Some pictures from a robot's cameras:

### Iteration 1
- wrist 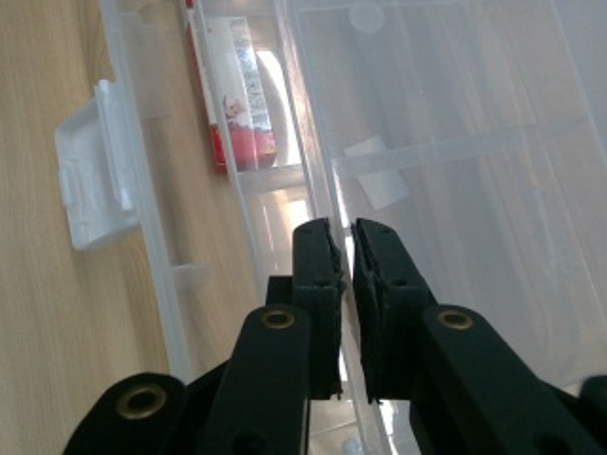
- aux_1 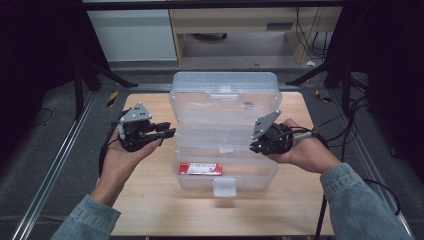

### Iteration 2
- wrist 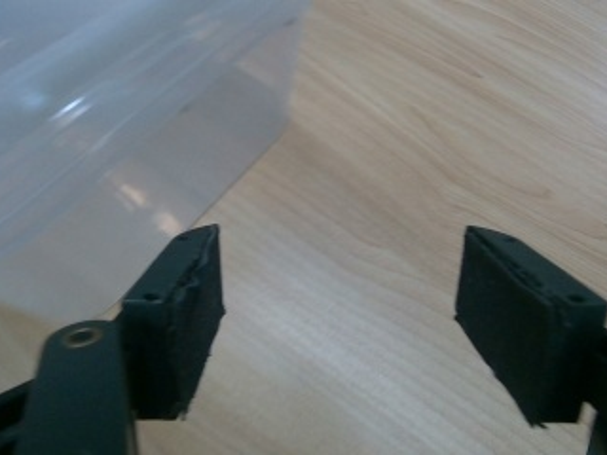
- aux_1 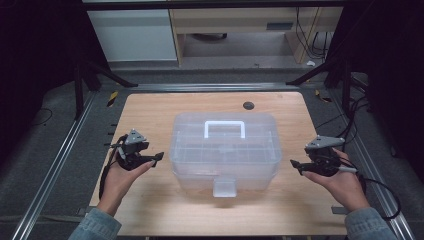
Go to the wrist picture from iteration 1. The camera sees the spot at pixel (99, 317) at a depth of 10 in.
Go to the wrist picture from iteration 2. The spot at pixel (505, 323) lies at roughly 3 in from the camera.
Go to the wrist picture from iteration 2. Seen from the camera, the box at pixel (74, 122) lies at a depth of 9 in.
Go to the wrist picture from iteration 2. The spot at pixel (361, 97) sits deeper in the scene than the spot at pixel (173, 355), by 7 in.
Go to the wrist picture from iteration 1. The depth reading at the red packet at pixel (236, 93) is 10 in.
